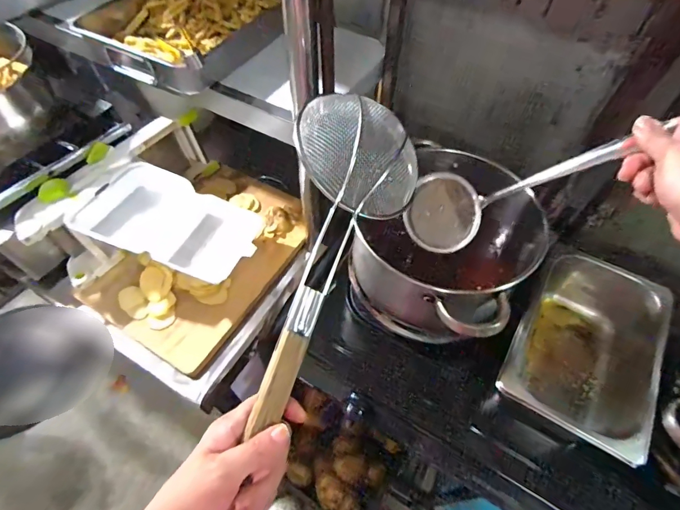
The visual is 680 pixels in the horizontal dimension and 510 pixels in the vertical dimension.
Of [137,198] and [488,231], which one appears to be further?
[137,198]

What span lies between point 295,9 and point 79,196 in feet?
1.537

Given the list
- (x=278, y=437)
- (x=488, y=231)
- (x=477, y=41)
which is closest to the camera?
(x=278, y=437)

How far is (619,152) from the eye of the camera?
0.358 metres

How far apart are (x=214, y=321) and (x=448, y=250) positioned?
41.1 centimetres

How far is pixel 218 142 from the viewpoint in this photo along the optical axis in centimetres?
80.7

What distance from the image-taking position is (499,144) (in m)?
0.707

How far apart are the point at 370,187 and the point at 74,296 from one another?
1.921ft

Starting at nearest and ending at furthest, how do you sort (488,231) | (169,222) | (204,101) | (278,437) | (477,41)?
(278,437) → (488,231) → (477,41) → (169,222) → (204,101)

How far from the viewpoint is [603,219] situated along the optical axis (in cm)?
72.2

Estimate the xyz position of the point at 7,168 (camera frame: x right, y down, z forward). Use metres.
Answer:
(-0.561, -0.147, 0.649)

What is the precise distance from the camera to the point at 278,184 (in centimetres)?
89.0

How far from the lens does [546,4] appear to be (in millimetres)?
553

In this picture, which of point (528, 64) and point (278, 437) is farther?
point (528, 64)

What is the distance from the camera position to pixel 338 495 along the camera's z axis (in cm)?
81.5

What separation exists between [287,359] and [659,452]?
0.508m

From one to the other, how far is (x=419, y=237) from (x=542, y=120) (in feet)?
1.198

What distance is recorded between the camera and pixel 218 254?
0.646m

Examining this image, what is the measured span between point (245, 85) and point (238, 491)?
550mm

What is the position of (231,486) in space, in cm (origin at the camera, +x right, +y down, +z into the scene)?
(-8.2, 17.5, 29.0)

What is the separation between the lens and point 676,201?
295mm

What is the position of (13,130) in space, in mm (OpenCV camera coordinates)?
(-522, -198, 615)

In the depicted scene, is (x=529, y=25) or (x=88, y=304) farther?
(x=88, y=304)
